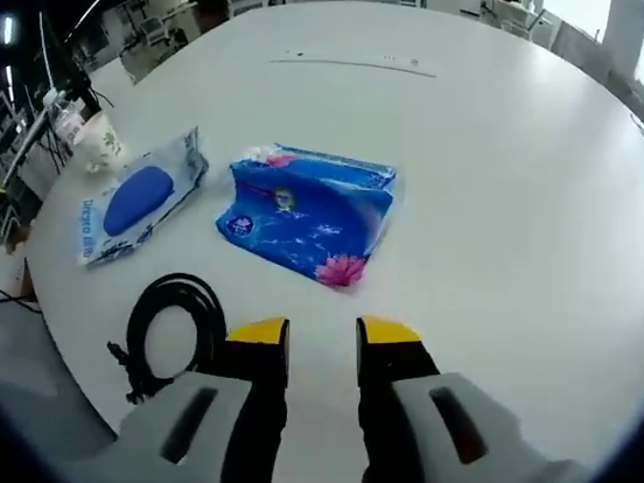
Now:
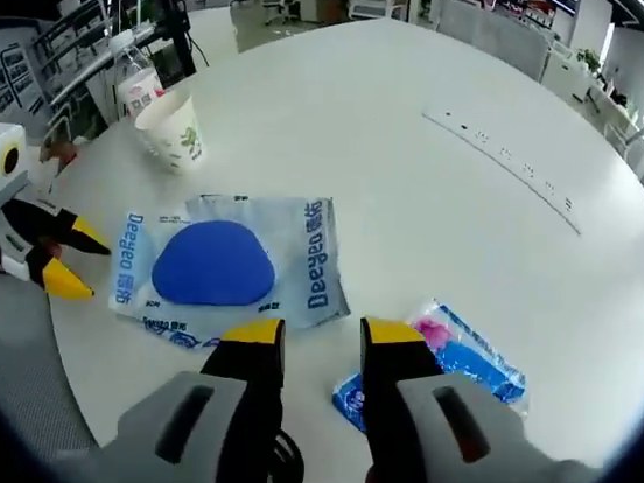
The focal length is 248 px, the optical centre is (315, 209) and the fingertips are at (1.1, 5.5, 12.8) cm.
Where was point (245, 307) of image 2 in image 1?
[159, 207]
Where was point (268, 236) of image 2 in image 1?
[165, 163]
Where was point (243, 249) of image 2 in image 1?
[152, 177]
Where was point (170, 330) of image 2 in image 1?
[118, 250]
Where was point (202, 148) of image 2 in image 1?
[120, 145]
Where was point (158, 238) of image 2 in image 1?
[103, 206]
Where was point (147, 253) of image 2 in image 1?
[98, 218]
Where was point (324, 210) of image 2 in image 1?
[193, 134]
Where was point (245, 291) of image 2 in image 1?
[157, 196]
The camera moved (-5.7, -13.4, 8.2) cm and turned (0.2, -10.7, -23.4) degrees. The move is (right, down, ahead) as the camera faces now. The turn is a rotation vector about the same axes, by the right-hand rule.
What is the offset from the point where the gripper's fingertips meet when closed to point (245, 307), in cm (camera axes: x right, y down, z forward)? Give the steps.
Same point in image 1: (159, 207)
Lens distortion: too large to triangulate
Estimated depth ≈ 17.0 cm
Right of the camera ≈ -5.2 cm
Down from the camera ≈ 7.4 cm
Offset = (right, down, depth) - fingertips = (-5.2, 7.4, 17.0) - (1.1, 5.5, 12.8) = (-6.3, 1.9, 4.2) cm
Between the fingers? no
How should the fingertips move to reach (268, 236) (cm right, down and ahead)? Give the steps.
Same point in image 1: (165, 163)
Lens distortion: too large to triangulate
Estimated depth ≈ 20.2 cm
Right of the camera = (x - centre x) × depth / focal length = (268 - 315) × 20.2 / 248 = -3.8 cm
Down from the camera = (y - centre y) × depth / focal length = (236 - 209) × 20.2 / 248 = 2.2 cm
Offset = (right, down, depth) - fingertips = (-3.8, 2.2, 20.2) - (1.1, 5.5, 12.8) = (-4.9, -3.3, 7.4) cm
Between the fingers? no
